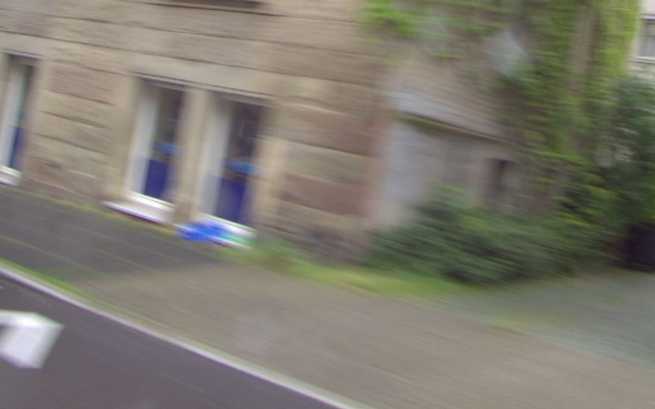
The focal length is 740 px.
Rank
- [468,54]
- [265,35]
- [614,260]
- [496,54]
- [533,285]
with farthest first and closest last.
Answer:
[614,260] → [533,285] → [496,54] → [468,54] → [265,35]

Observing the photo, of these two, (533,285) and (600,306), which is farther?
(533,285)

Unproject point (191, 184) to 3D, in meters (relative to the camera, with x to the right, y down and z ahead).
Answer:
(-1.59, -0.24, 8.82)

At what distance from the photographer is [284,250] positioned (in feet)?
25.5

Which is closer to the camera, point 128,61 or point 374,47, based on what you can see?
point 374,47

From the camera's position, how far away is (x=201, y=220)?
9.04 metres

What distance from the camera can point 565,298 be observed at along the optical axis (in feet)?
33.3

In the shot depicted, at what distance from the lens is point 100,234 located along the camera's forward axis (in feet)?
27.3

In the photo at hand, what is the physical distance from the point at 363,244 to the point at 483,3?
3666mm

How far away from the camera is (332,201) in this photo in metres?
7.58

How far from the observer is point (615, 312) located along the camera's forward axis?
955cm

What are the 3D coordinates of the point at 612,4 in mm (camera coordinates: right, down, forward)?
(6116, -4111, 15178)

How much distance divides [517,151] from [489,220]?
7.04 ft

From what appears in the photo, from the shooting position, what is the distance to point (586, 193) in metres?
13.9

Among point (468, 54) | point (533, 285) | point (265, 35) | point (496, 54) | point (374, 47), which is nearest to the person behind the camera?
point (374, 47)

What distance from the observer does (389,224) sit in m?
8.36

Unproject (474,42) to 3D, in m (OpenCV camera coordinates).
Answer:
(1.92, -2.03, 9.40)

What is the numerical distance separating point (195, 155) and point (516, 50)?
211 inches

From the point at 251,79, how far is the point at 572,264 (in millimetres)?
7257

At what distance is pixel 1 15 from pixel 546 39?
8411 mm

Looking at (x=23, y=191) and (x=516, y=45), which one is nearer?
(x=23, y=191)

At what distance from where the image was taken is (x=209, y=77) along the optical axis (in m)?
8.69

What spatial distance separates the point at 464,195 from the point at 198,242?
11.6ft
